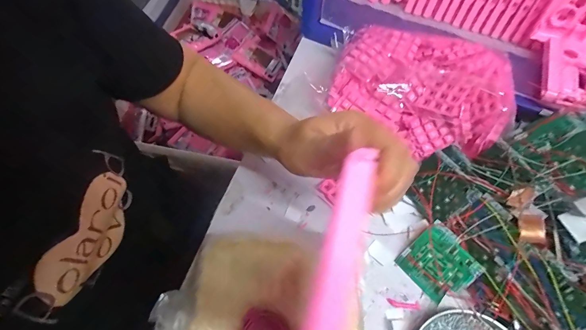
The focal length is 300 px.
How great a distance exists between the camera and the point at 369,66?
0.408 metres

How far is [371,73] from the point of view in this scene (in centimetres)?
40.5

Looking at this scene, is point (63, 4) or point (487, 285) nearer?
point (63, 4)

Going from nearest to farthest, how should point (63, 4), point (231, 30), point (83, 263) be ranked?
point (83, 263) → point (63, 4) → point (231, 30)

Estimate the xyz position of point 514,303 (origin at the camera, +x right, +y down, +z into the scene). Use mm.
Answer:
(235, 148, 318)

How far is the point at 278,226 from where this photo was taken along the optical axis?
386mm

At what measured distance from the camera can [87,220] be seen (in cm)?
23.2

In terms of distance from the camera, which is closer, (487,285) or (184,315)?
(184,315)

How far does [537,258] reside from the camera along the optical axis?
302 mm

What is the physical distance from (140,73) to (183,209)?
0.658ft

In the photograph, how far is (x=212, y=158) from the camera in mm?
718

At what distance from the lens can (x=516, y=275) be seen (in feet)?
1.040

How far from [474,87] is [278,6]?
1.012m

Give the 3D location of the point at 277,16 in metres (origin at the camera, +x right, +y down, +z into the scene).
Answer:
(-0.061, -0.593, 1.191)

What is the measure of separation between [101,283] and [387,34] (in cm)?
50.3

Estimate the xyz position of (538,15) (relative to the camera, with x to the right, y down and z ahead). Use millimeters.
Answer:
(404, -246, 492)

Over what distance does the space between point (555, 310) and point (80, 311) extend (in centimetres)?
49.8

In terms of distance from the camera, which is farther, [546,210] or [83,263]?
[546,210]

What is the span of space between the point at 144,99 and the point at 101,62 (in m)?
0.056

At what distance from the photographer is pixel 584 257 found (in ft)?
0.950

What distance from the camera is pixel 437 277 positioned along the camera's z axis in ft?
1.158

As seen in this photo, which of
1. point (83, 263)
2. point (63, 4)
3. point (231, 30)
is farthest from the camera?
point (231, 30)

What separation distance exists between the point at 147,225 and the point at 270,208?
171 millimetres
